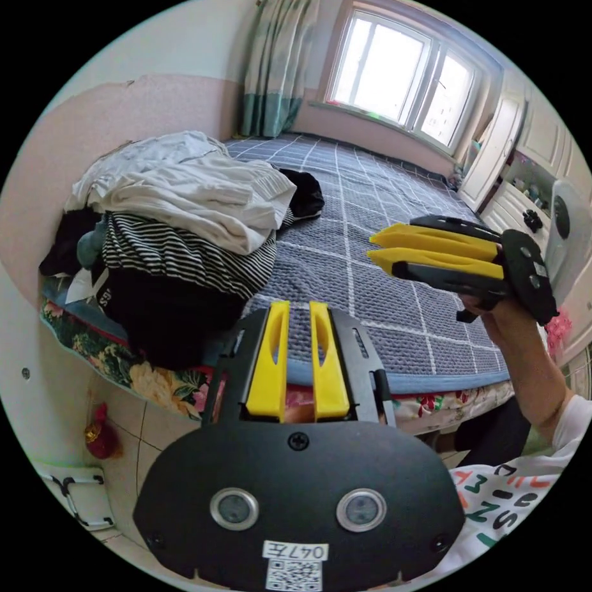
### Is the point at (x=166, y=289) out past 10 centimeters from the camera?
Yes.

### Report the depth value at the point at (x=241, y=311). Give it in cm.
24.5

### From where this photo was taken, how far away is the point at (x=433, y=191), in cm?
109.2

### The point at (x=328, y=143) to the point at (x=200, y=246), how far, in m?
1.766

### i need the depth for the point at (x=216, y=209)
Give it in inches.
8.4

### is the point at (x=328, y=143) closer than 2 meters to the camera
Yes.

